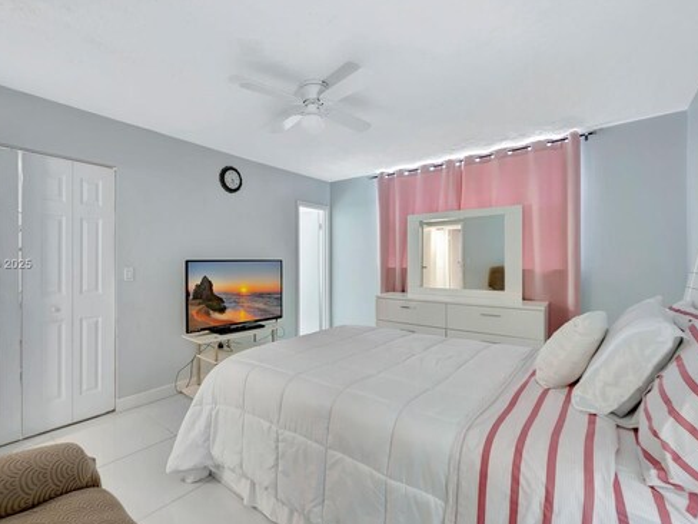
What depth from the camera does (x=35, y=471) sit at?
101 cm

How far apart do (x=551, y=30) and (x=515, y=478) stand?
1.96 m

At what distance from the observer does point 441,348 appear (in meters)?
2.22

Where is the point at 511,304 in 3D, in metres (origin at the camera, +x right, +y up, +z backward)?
(1.45, -0.39, -3.38)

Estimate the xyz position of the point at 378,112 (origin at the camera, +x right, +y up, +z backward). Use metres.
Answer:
(0.19, 1.12, -2.64)

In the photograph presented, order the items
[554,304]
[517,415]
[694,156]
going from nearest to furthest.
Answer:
[517,415] < [694,156] < [554,304]

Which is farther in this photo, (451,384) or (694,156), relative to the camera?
(694,156)

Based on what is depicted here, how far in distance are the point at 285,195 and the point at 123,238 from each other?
2.01 m

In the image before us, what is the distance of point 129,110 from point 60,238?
3.62 feet

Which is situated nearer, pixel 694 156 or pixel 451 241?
pixel 694 156

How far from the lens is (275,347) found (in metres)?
2.09

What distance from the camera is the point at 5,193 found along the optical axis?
6.69 ft

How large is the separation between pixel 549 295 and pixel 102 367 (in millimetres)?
3969

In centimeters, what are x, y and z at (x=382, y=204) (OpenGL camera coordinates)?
(37, 72, -438)

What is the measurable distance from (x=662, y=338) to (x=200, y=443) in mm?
2041

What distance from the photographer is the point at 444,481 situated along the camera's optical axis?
45.9 inches

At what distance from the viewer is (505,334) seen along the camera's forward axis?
327 cm

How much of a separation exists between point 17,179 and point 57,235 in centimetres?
44

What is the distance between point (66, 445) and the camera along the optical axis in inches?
44.7

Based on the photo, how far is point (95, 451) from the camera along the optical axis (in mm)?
2051

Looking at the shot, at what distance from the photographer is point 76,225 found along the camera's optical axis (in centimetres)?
240

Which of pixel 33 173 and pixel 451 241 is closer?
pixel 33 173

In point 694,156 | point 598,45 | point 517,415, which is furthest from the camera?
point 694,156
